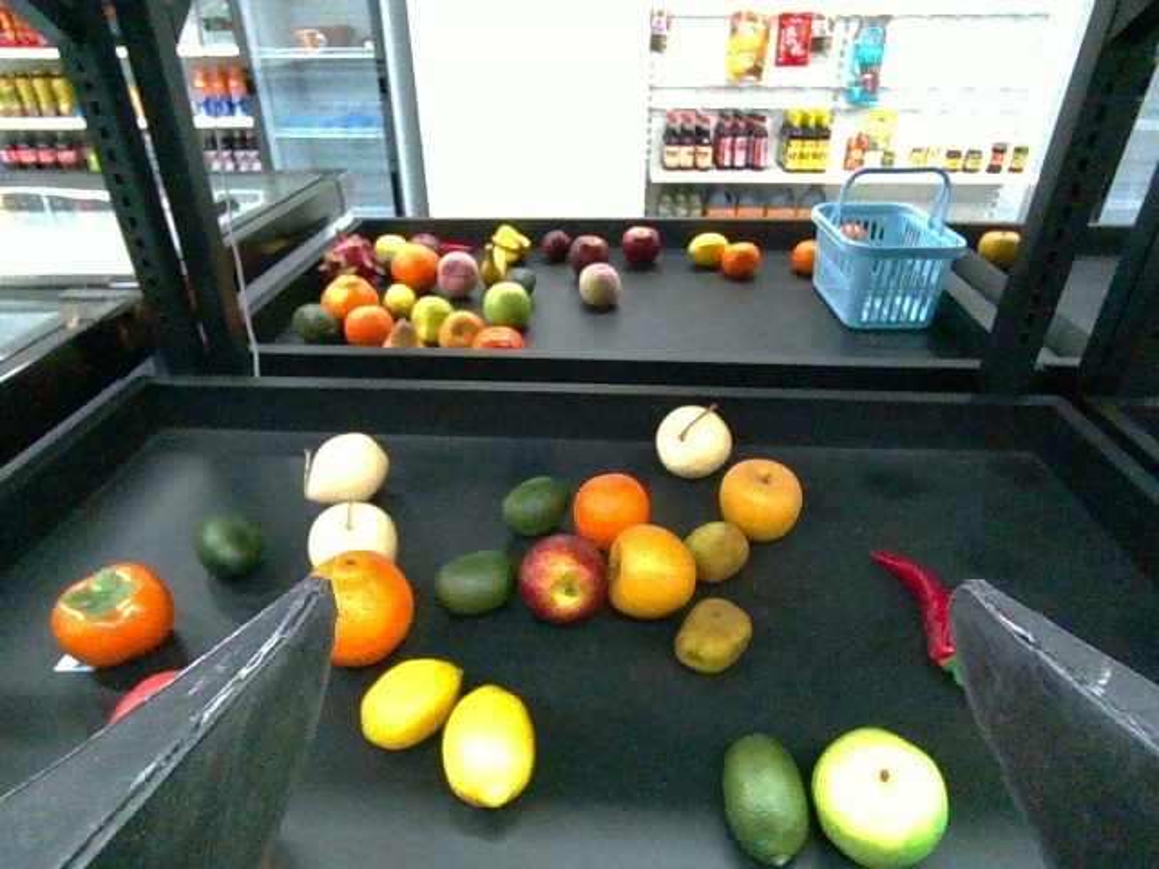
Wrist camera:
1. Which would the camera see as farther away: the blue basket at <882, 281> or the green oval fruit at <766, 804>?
The blue basket.
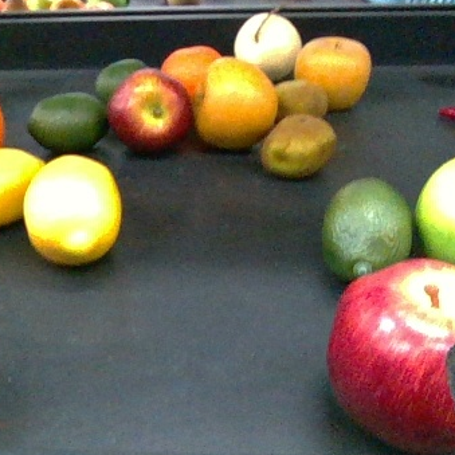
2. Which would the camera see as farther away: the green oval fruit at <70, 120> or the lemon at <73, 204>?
The green oval fruit.
